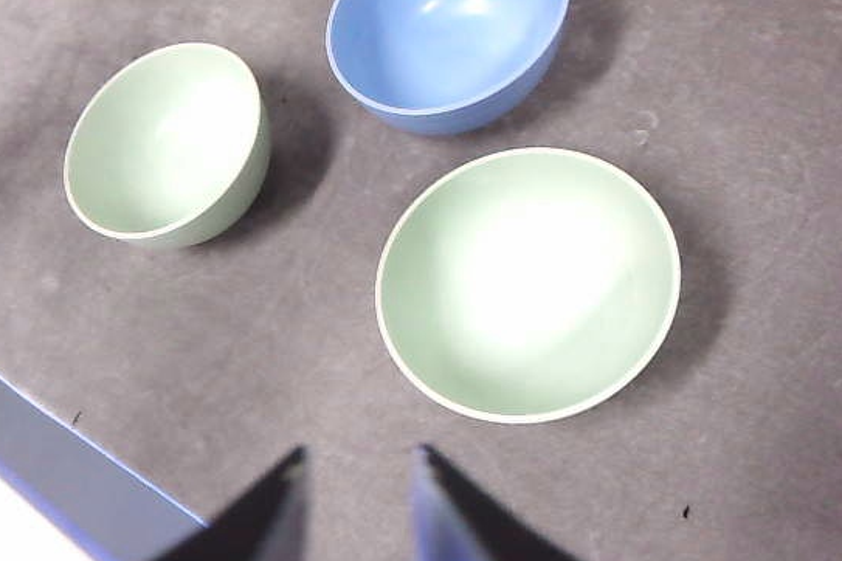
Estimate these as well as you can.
gap fingertips the blue bowl at column 448, row 34:
37.8 centimetres.
